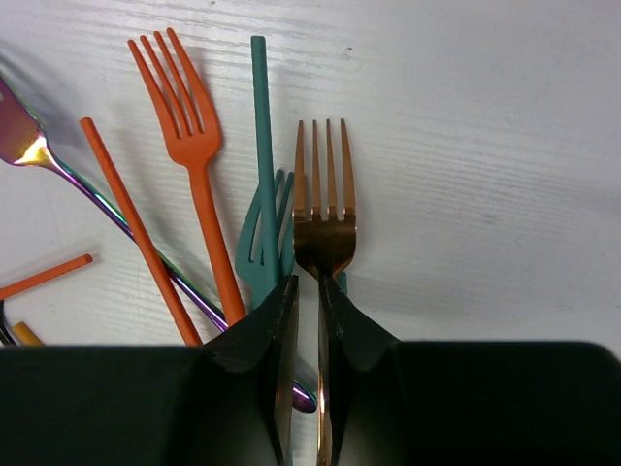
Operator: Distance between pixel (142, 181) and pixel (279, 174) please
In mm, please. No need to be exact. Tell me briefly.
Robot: Between pixel (142, 181) and pixel (279, 174), the distance is 58 millimeters.
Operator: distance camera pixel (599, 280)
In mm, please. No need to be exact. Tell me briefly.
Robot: The depth of pixel (599, 280) is 154 millimeters.
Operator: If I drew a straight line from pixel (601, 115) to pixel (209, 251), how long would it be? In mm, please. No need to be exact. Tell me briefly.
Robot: Straight-line distance, pixel (601, 115) to pixel (209, 251): 156 millimeters.
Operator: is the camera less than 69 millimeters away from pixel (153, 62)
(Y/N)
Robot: N
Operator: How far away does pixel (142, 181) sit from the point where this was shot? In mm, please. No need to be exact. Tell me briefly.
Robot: From the lens, pixel (142, 181) is about 157 millimeters away.
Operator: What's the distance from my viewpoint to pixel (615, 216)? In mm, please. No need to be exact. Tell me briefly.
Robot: The distance from the camera to pixel (615, 216) is 147 millimeters.
